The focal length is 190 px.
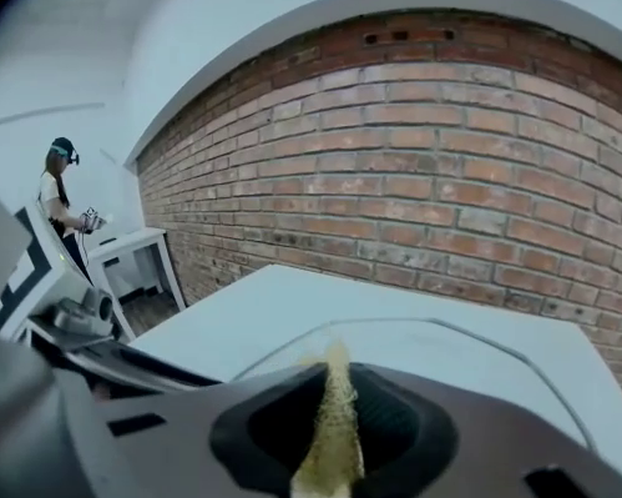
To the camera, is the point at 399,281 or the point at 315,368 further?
the point at 399,281

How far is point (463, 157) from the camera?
0.319 meters

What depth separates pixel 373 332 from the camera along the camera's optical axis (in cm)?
26.3

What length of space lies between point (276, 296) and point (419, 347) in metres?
0.282

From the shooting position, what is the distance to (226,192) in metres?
0.775

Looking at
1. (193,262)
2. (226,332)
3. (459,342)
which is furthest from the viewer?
(193,262)

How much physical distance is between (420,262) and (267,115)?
2.151 ft

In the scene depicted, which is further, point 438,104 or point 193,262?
point 193,262

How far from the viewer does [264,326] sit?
11.61 inches

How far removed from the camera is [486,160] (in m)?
0.290

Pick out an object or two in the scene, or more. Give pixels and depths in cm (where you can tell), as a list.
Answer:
- person [60,190]
- lid [463,352]: 19.3 cm
- sponge [333,426]: 7.7 cm

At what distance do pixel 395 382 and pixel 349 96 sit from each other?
58.1 centimetres

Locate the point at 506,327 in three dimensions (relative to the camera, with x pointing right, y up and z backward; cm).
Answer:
(34.8, -13.5, -21.2)

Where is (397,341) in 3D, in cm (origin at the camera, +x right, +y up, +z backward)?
(12.5, -13.6, -23.9)

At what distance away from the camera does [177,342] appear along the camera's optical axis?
0.257 metres

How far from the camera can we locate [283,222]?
0.642 m

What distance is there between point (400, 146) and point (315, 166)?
235mm

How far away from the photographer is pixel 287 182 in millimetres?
592
